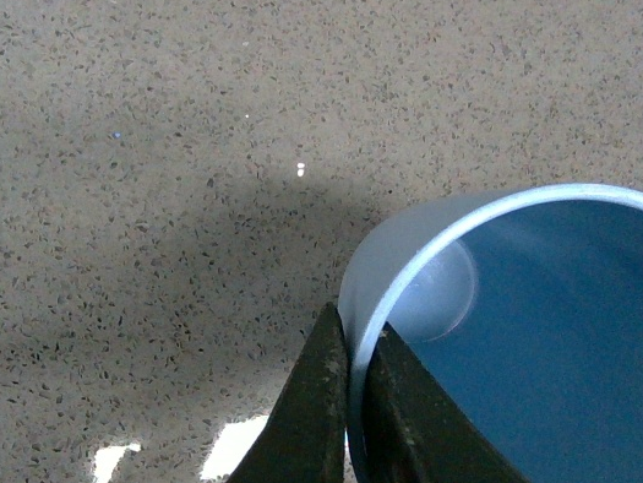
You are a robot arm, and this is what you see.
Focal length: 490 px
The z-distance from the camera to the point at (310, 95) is 0.23m.
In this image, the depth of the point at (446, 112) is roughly 0.25m.
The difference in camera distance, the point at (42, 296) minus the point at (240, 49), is -0.04m.
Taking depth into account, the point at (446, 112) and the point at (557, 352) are 0.15m apart.
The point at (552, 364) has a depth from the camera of 0.14m.
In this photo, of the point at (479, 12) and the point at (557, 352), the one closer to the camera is the point at (557, 352).
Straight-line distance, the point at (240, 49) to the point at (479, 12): 0.14m.
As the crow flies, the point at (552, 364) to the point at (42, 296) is 0.18m.
